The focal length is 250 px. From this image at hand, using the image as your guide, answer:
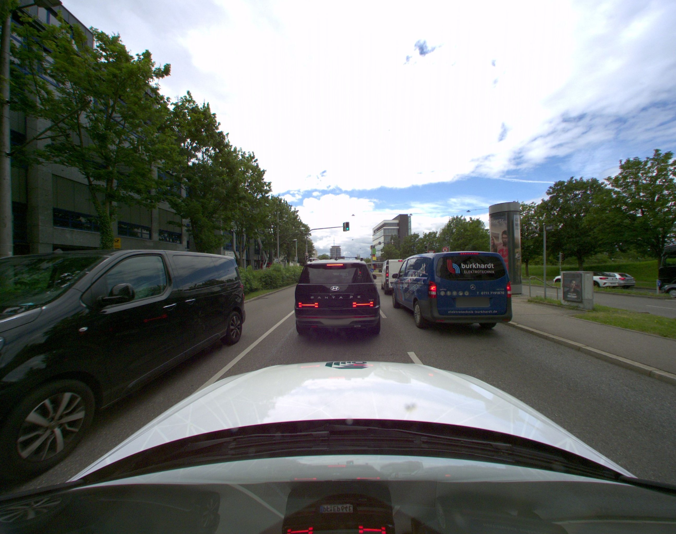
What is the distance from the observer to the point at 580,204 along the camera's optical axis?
30.5m

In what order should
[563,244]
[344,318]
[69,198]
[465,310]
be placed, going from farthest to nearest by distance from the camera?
[563,244] > [69,198] > [465,310] > [344,318]

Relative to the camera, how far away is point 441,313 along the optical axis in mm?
5489

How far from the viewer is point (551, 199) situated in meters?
33.4

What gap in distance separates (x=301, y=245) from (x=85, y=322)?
60.2 metres

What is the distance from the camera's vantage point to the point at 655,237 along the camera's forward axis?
882 inches

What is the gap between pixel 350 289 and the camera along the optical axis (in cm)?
491

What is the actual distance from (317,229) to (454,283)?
965 inches

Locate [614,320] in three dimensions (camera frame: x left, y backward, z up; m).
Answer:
(-6.71, -6.25, -1.33)

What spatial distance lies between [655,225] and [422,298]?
30054mm

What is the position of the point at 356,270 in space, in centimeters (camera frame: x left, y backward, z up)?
(-28, -506, -9)

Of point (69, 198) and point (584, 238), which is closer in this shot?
point (69, 198)

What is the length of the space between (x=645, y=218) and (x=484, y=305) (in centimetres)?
2679

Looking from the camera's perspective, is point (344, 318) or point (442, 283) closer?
point (344, 318)

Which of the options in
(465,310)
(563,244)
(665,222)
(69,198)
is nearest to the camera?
(465,310)

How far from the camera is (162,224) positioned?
21.6m

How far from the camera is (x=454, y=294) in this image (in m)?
5.46

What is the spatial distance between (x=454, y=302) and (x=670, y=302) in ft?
62.2

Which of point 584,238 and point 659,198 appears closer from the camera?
point 659,198

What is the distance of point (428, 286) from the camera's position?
18.8 ft

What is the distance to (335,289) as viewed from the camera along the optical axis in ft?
16.2

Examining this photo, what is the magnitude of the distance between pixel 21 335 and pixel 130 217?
20.8m

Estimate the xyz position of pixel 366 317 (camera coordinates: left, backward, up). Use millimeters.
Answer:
(-462, -5032, -1020)
